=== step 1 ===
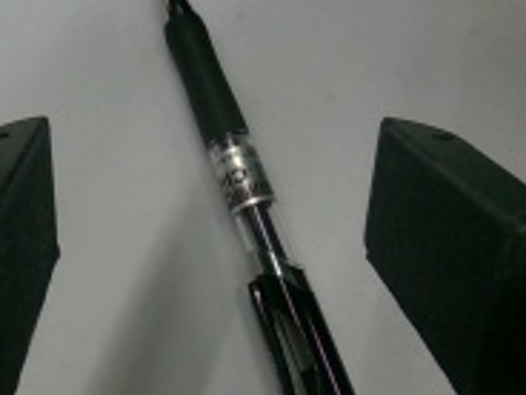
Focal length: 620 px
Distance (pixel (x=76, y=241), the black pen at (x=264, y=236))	45 mm
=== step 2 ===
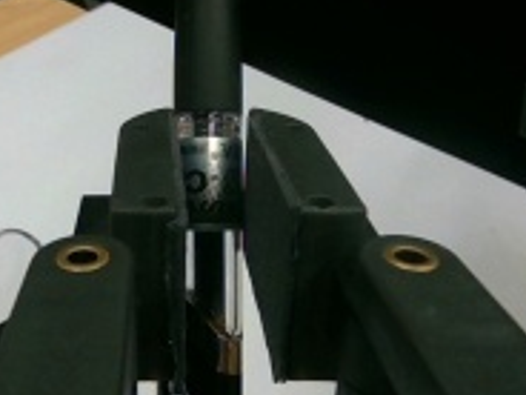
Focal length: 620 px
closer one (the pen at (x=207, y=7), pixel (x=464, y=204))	the pen at (x=207, y=7)
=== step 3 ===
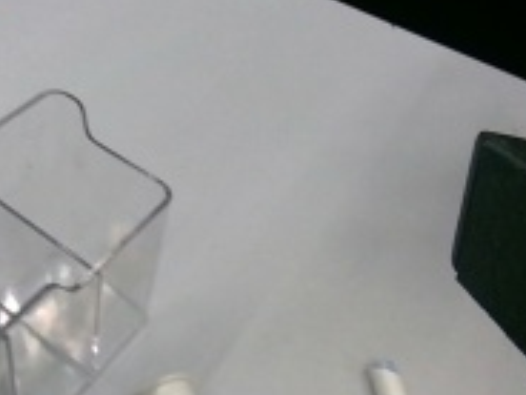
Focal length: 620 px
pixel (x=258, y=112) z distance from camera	403 mm
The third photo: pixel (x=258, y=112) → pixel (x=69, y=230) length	170 mm
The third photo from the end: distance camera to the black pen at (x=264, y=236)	147 mm
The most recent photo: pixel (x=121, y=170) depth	234 mm
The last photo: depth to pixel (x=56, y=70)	393 mm
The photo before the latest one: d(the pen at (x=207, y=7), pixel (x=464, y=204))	374 mm
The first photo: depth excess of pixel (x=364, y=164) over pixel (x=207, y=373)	35 mm
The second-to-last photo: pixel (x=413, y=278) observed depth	75 mm
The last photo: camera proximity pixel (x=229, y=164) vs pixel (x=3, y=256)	pixel (x=3, y=256)
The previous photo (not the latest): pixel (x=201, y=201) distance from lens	101 mm
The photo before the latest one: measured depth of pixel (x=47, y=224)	345 mm
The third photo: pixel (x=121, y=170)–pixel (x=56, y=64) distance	198 mm
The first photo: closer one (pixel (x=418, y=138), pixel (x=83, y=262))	pixel (x=418, y=138)
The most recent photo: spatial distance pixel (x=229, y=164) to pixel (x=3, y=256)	163 mm
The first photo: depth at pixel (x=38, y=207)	96 mm
